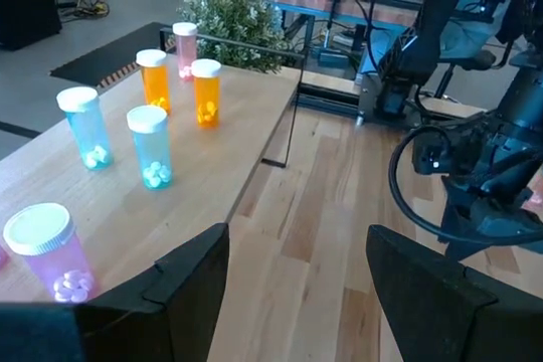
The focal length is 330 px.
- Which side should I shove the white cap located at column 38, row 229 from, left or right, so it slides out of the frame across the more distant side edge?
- left
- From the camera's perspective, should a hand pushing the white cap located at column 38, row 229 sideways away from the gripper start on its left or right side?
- right
